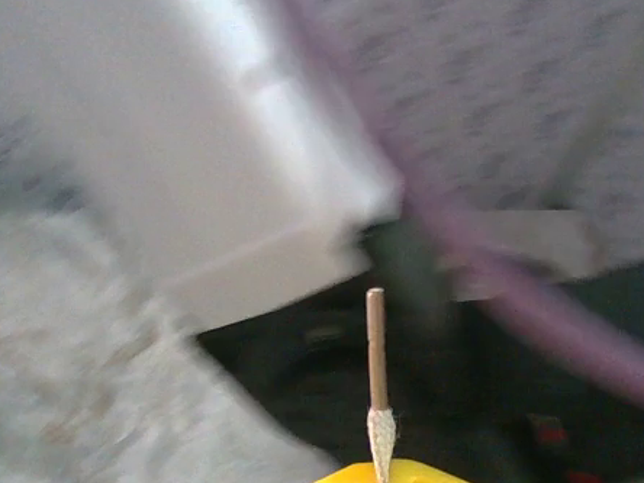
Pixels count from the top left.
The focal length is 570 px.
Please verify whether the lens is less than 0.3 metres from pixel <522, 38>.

No

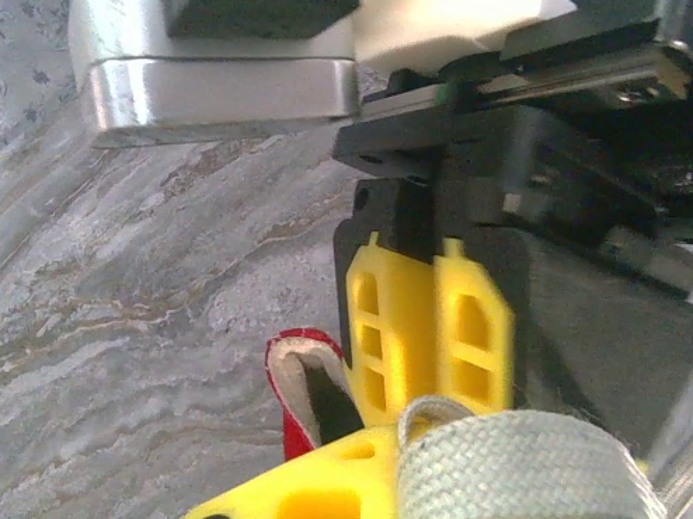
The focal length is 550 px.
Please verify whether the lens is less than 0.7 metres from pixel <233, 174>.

Yes

